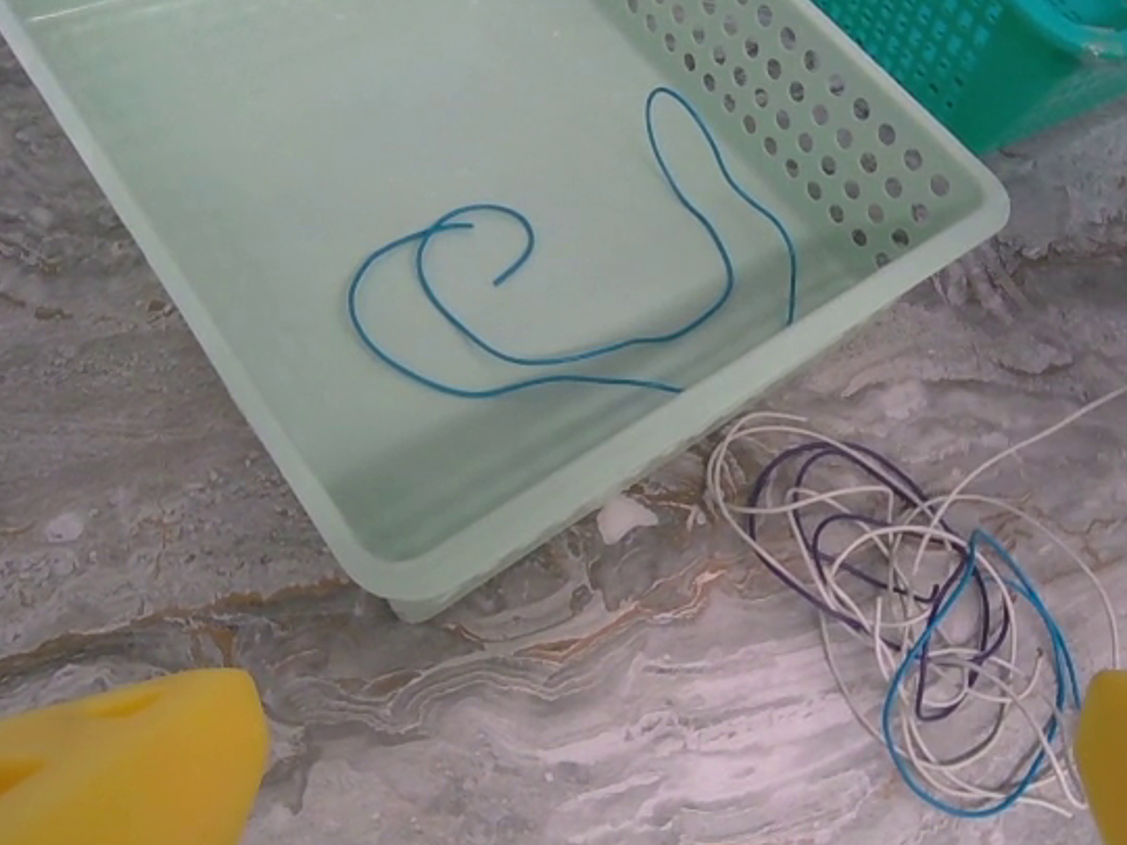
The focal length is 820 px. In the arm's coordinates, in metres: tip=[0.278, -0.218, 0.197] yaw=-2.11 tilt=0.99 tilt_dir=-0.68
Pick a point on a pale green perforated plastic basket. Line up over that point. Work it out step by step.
Pale green perforated plastic basket: pixel (282, 86)
Spot straight below the gripper: (548, 821)
Gap right in the image ≈ -0.135 m
Gap up in the image ≈ 0.282 m
Image right, in the arm's axes = (cos(yaw), sin(yaw)) = (cos(-2.11), sin(-2.11)) = (-0.513, -0.858)
Image up, in the arm's axes = (-sin(yaw), cos(yaw)) = (0.858, -0.513)
Move = gap right · image right + gap up · image up = -0.135 · (-0.513, -0.858) + 0.282 · (0.858, -0.513) = (0.311, -0.029) m
Target = tip + move = (0.278, -0.218) + (0.311, -0.029) = (0.589, -0.247) m
Distance to move = √(0.311² + (-0.029)²) = 0.312 m
Lined up already (within 0.02 m)? 0.312 ≥ 0.02, so no
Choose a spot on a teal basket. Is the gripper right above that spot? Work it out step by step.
Teal basket: pixel (1015, 17)
Spot straight below the gripper: (548, 821)
Gap right in the image ≈ 0.159 m
Gap up in the image ≈ 0.283 m
Image right, in the arm's axes = (cos(yaw), sin(yaw)) = (cos(-2.11), sin(-2.11)) = (-0.513, -0.858)
Image up, in the arm's axes = (-sin(yaw), cos(yaw)) = (0.858, -0.513)
Move = gap right · image right + gap up · image up = 0.159 · (-0.513, -0.858) + 0.283 · (0.858, -0.513) = (0.161, -0.282) m
Target = tip + move = (0.278, -0.218) + (0.161, -0.282) = (0.439, -0.500) m
Distance to move = √(0.161² + (-0.282)²) = 0.325 m
Lined up (within 0.02 m)? 0.325 ≥ 0.02, so no
